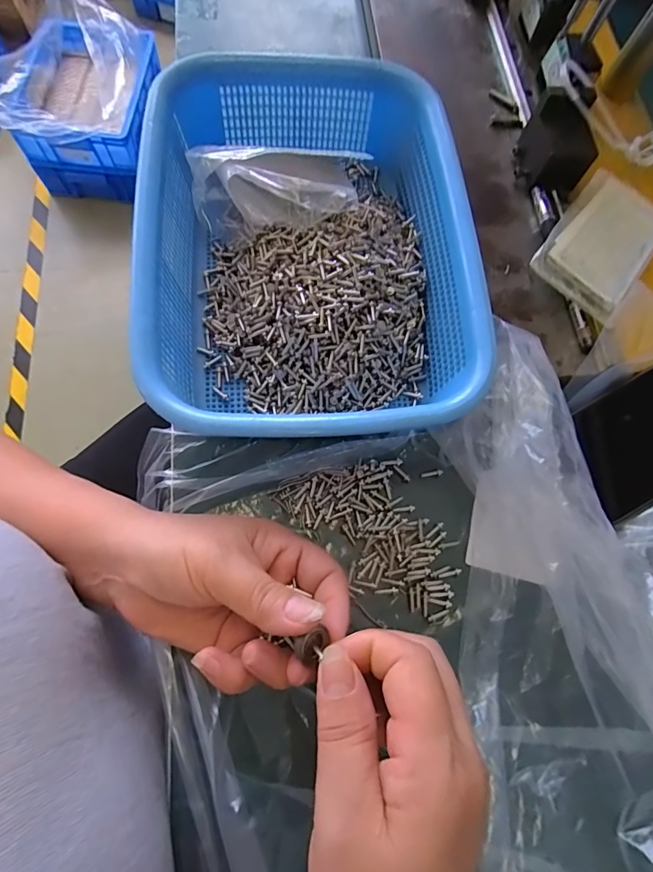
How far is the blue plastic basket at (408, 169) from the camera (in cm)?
29.6
